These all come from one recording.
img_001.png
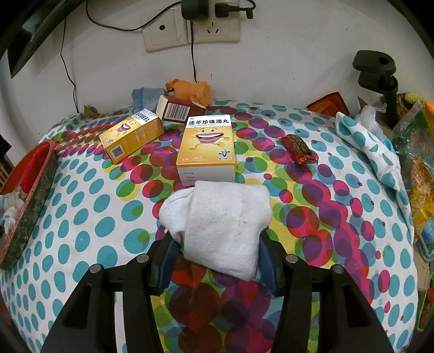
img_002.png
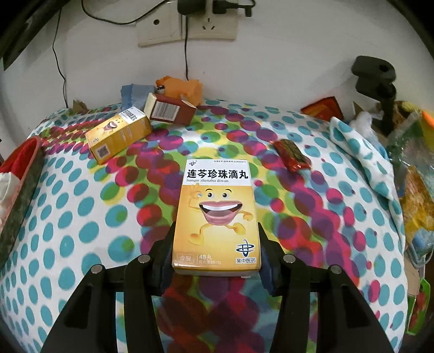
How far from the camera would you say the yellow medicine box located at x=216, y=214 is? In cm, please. 10.3cm
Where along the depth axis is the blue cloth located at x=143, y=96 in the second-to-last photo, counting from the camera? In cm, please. 23.3cm
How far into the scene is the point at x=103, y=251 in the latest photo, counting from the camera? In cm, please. 11.1cm
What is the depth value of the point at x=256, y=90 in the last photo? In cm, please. 25.4cm
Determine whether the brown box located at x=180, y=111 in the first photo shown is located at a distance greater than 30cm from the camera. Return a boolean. false
